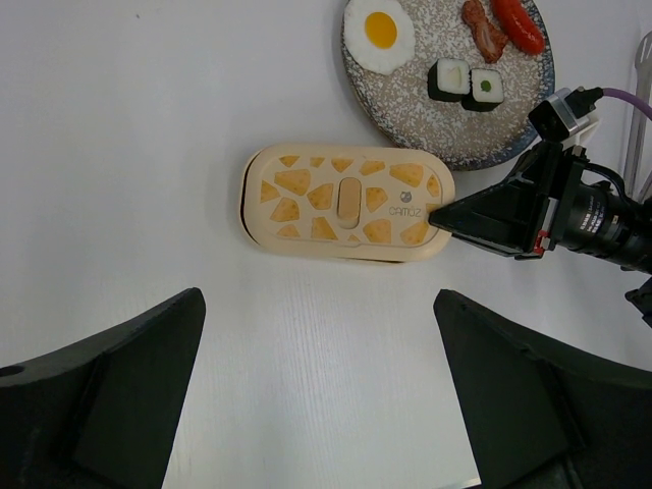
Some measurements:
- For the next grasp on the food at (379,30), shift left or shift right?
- right
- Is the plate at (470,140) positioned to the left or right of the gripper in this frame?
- right
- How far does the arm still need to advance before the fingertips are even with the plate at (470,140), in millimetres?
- about 314 millimetres
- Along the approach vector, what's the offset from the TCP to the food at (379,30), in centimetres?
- about 37.7 centimetres
